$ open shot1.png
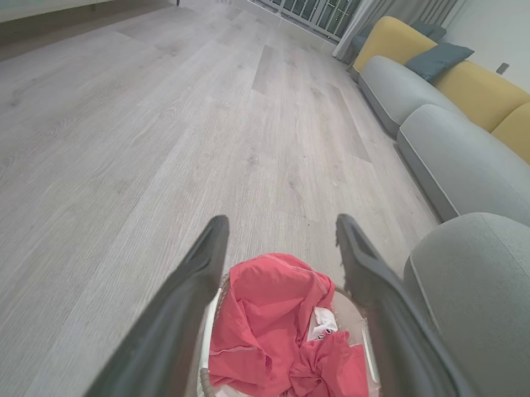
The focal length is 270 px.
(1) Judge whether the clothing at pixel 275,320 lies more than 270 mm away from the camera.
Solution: Yes
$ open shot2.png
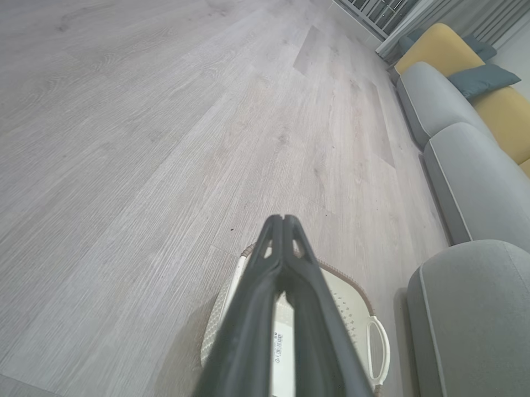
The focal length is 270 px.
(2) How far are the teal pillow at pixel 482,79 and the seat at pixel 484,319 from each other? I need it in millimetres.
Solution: About 2698 mm
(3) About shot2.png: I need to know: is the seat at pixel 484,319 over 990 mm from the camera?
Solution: No
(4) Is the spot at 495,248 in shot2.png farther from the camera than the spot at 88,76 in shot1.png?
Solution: No
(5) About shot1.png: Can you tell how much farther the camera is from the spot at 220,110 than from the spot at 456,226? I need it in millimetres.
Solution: About 571 mm
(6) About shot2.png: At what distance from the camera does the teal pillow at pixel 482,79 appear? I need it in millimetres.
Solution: About 2259 mm
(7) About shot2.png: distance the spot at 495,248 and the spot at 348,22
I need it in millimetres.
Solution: About 3672 mm
